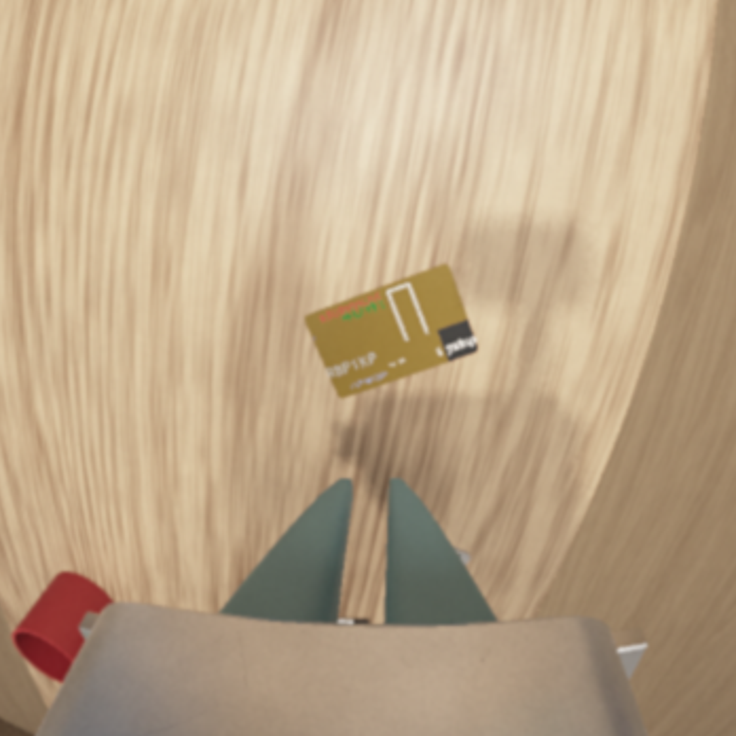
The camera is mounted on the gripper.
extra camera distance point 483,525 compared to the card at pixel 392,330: 44 mm
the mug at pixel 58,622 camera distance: 331 mm
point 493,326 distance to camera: 281 mm
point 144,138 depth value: 256 mm
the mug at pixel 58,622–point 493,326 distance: 398 mm
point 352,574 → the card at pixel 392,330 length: 184 mm
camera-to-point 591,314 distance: 274 mm
